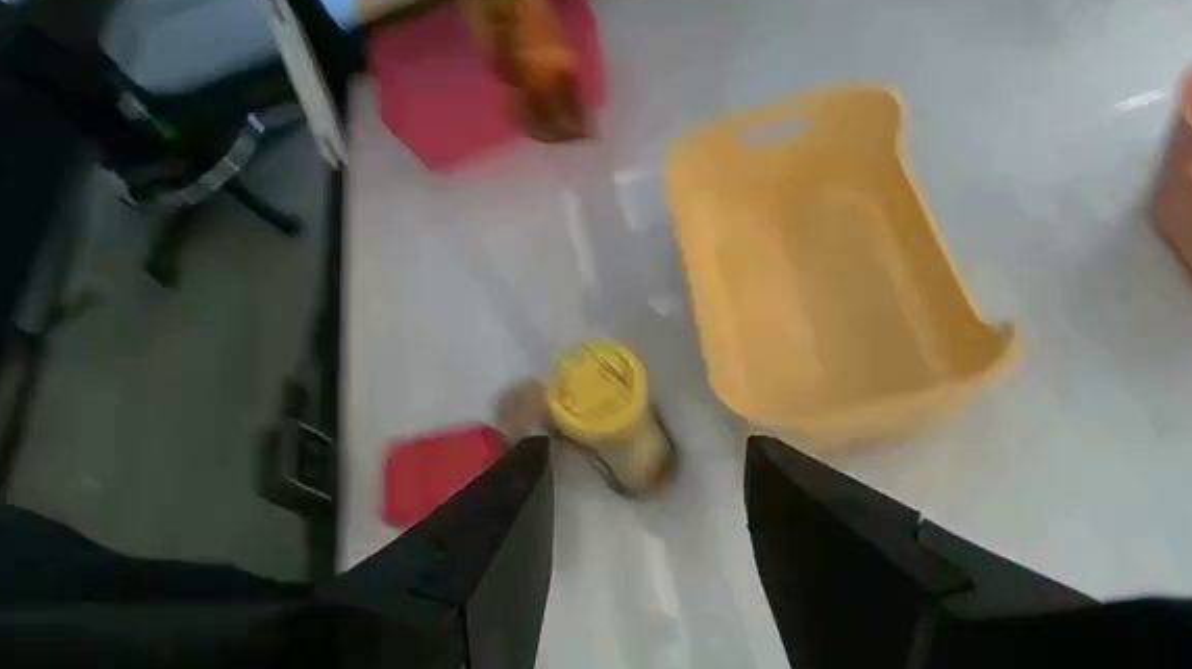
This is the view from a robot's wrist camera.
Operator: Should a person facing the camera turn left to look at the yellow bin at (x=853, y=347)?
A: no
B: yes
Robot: B: yes
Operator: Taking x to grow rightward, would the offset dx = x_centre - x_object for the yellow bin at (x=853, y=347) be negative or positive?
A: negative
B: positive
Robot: A: negative
